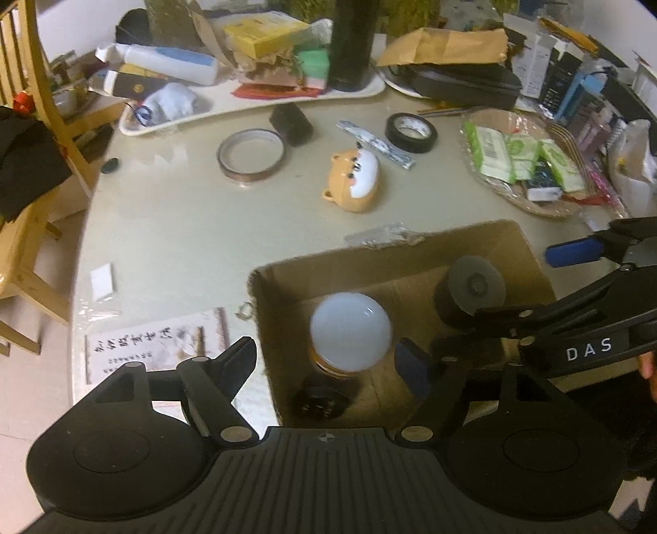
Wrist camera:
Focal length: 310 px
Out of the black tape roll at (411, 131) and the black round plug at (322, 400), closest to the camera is the black round plug.
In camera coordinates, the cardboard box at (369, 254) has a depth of nine inches.
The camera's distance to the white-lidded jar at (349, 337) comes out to eight inches.
